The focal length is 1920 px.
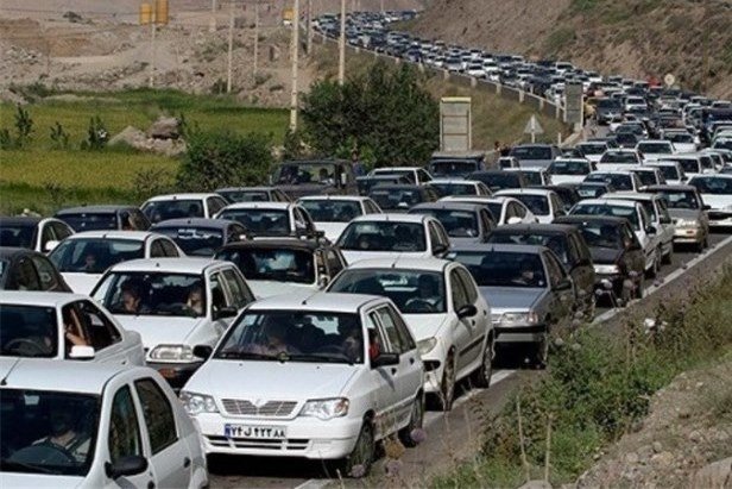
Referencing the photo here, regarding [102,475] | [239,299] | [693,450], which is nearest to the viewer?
[102,475]

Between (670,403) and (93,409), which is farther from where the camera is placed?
(670,403)

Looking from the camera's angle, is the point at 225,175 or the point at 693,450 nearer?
the point at 693,450

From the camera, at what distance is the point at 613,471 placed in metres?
12.0

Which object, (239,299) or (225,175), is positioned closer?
(239,299)

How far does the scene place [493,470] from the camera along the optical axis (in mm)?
13086

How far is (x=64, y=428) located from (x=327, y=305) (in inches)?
250

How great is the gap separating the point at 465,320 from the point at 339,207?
1433 centimetres

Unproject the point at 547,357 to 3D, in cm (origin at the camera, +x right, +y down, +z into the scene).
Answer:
(187, 116, 1978)

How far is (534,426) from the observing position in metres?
14.7

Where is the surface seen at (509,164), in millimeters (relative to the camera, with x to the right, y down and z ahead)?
(3957, -2200, 53000)

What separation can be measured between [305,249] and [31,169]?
1745 inches

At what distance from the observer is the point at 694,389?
52.7 ft

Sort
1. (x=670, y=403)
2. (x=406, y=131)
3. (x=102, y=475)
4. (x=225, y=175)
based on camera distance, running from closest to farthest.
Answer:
(x=102, y=475) → (x=670, y=403) → (x=225, y=175) → (x=406, y=131)

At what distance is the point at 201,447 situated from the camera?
11289 mm

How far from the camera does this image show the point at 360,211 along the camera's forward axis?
33.0 meters

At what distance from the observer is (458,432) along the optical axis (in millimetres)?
17484

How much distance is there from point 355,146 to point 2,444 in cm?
5085

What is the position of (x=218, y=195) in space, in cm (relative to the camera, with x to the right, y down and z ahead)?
(-268, -88, 3475)

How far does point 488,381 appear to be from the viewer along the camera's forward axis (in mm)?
20703

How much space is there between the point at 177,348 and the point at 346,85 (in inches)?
1713

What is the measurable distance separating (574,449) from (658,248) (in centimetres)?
2247

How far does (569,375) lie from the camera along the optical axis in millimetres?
15828
